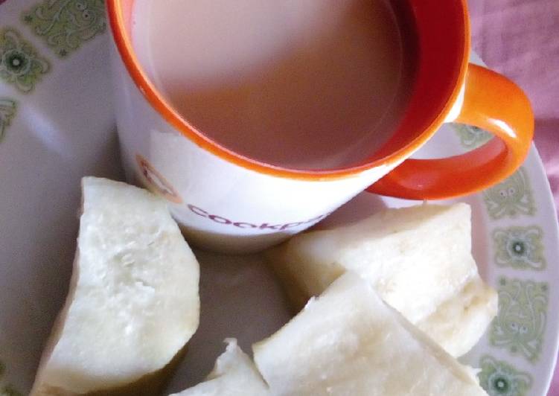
1. what depth is the peeled cassava chunk near [400, 268] at
28.5 cm
2. From the camera, how far is the spot at pixel [414, 68]?
28.1 cm
3. Need depth of the orange mug handle from the camera.
28.3 cm
